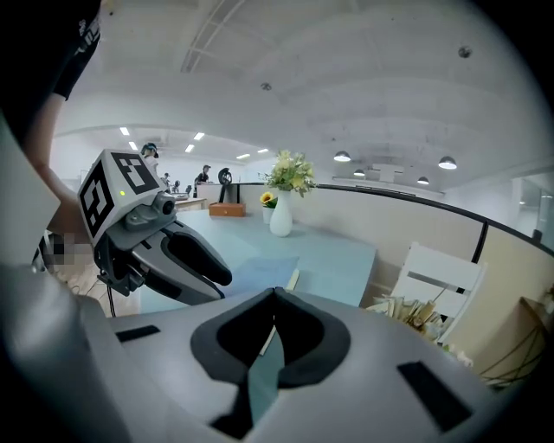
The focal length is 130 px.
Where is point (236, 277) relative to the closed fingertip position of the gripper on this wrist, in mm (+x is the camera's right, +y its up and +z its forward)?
(-82, -67, 167)

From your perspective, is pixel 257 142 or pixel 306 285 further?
pixel 257 142

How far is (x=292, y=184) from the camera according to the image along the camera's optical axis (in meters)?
0.48

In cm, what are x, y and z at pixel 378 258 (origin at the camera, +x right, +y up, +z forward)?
(51.6, -17.5, 55.2)

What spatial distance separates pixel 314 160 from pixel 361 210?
472.8 cm

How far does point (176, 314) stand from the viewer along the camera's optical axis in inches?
1.88

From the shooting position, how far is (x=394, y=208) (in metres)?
0.48

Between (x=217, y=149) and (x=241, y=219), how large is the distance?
202.71 inches

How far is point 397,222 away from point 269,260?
1.986ft

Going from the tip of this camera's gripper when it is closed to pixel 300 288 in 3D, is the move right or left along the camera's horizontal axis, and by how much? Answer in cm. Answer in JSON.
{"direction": "right", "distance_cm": 6.0}

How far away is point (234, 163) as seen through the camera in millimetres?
5149

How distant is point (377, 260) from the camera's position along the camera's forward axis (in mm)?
554

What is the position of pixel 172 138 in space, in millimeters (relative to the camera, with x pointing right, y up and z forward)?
(-3848, 3149, 3559)

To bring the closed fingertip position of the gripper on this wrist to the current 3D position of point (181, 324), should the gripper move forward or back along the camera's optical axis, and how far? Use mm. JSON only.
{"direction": "back", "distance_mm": 65}

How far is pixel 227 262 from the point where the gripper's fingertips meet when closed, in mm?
257

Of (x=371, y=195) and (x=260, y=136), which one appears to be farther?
(x=260, y=136)

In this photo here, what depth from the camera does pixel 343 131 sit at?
3526 mm

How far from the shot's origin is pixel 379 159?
404.8 cm

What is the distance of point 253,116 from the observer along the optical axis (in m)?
2.60

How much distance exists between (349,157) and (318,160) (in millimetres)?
1386

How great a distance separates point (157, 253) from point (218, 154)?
585.5cm

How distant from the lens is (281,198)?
54.7cm

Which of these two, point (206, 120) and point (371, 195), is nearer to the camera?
point (371, 195)

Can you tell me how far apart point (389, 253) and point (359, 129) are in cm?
457.3

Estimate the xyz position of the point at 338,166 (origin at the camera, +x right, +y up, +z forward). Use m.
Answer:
(2.736, 2.523, 5.162)

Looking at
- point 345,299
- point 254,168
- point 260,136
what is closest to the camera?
point 345,299

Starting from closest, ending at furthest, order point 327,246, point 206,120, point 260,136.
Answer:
1. point 327,246
2. point 206,120
3. point 260,136
